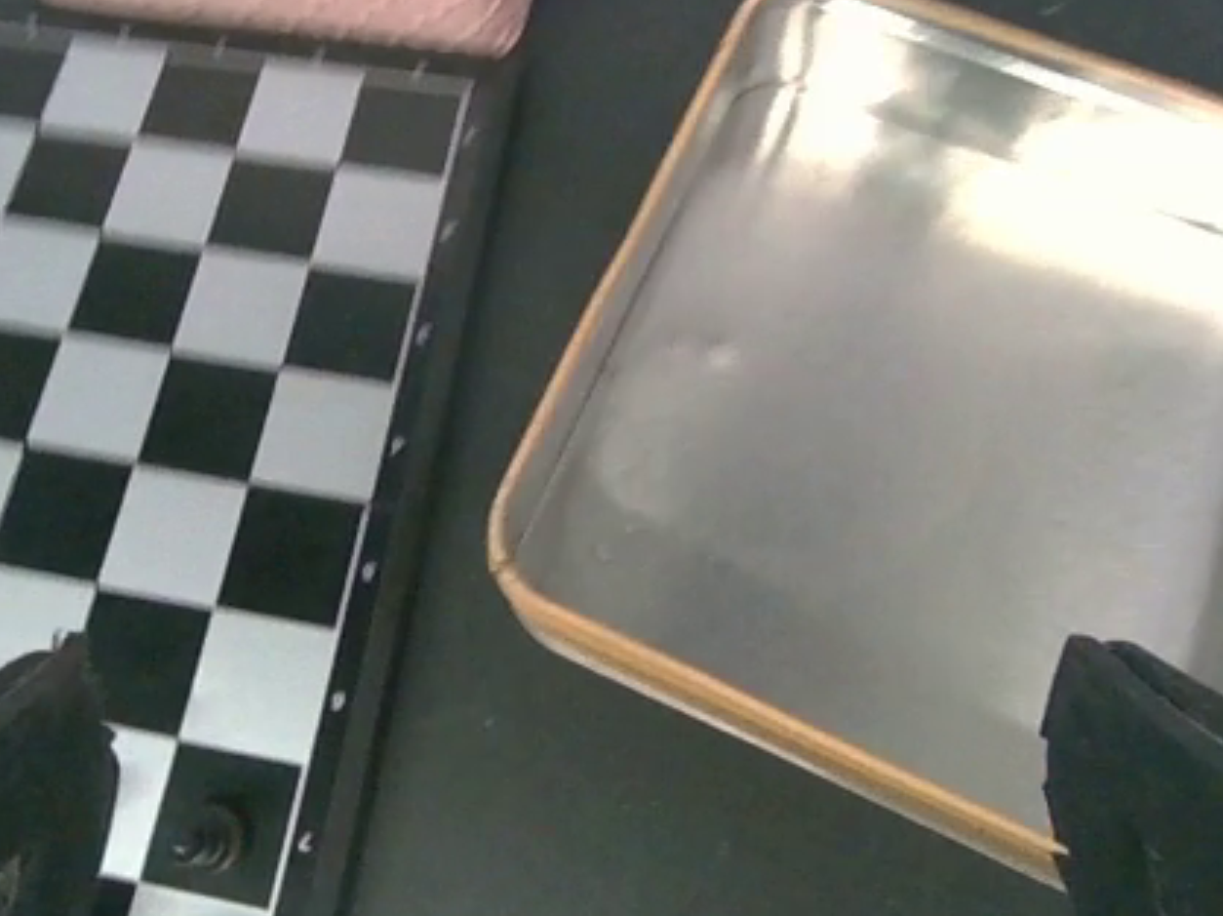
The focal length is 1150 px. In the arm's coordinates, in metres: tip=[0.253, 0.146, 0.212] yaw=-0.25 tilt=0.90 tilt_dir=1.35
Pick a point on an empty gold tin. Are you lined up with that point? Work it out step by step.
Empty gold tin: pixel (937, 370)
Going straight down, the gripper lands at: (603, 806)
Offset right in the picture ~ 0.093 m
Offset up in the picture ~ 0.110 m
Picture right, in the arm's axes = (cos(yaw), sin(yaw)) = (cos(-0.25), sin(-0.25)) = (0.969, -0.247)
Picture up, in the arm's axes = (-sin(yaw), cos(yaw)) = (0.247, 0.969)
Move = offset right * picture right + offset up * picture up = 0.093 * (0.969, -0.247) + 0.110 * (0.247, 0.969) = (0.117, 0.084) m
New position = tip + move = (0.253, 0.146) + (0.117, 0.084) = (0.370, 0.230) m
Length of the move = sqrt(0.117**2 + 0.084**2) = 0.144 m
Lined up (within 0.02 m)? 0.144 >= 0.02, so no
